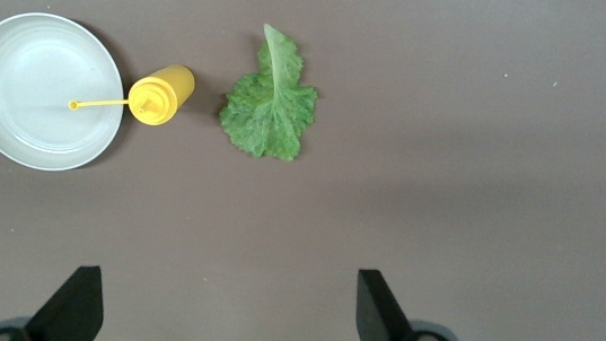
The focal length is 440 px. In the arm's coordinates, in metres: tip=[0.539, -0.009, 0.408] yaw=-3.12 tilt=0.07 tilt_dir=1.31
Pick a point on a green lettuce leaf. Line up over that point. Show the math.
Green lettuce leaf: pixel (265, 117)
Spot straight below the gripper: (256, 111)
Gap right in the image ≈ 0.012 m
Gap up in the image ≈ -0.009 m
Image right, in the arm's axes = (cos(yaw), sin(yaw)) = (cos(-3.12), sin(-3.12)) = (-1.000, -0.022)
Image up, in the arm's axes = (-sin(yaw), cos(yaw)) = (0.022, -1.000)
Move = gap right · image right + gap up · image up = 0.012 · (-1.000, -0.022) + (-0.009) · (0.022, -1.000) = (-0.012, 0.009) m
Goal = tip + move = (0.539, -0.009) + (-0.012, 0.009) = (0.527, 0.000) m
Distance to move = √((-0.012)² + 0.009²) = 0.015 m
Lined up to begin with (within 0.02 m)? 0.015 < 0.02, so yes
